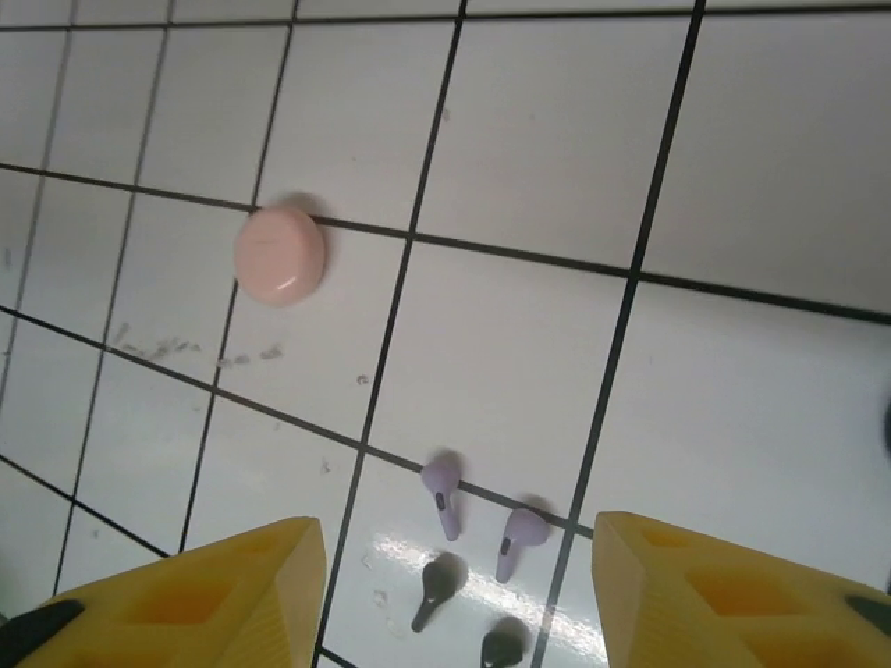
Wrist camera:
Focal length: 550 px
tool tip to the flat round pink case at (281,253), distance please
0.199 m

